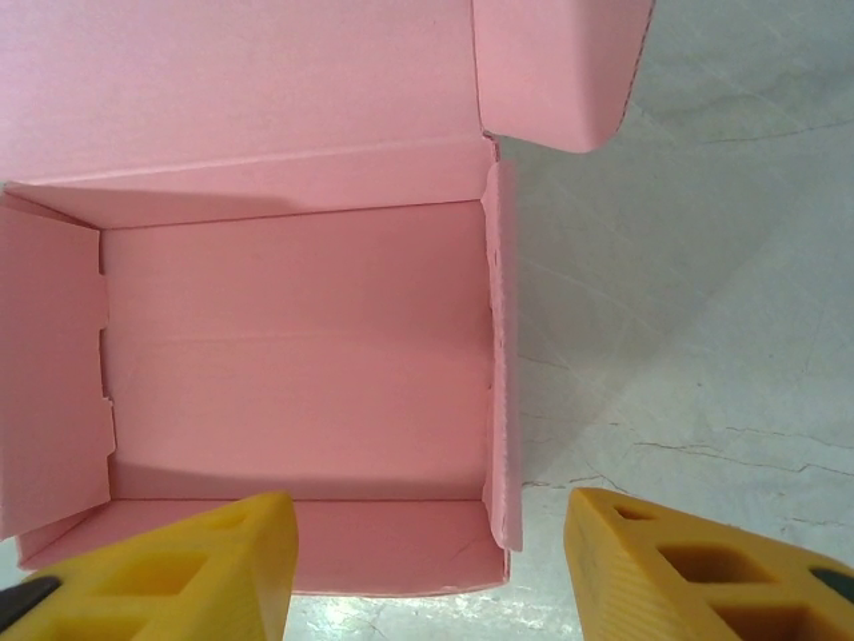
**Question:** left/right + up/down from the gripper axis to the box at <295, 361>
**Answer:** 46 millimetres to the left, 20 millimetres down.

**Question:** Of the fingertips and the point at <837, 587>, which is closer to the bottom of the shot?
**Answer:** The point at <837, 587>.

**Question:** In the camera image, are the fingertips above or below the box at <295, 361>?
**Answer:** Below.

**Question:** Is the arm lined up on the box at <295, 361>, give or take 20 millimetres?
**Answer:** No.

